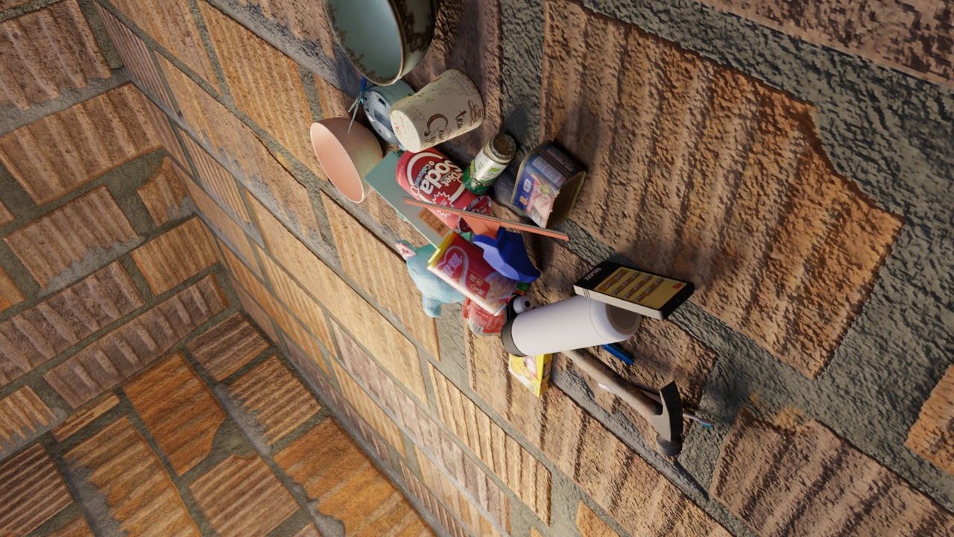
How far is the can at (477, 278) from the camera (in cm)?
97.6
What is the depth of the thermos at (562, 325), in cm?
91.3
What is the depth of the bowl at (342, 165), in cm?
116.5
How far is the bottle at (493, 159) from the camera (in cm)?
88.6
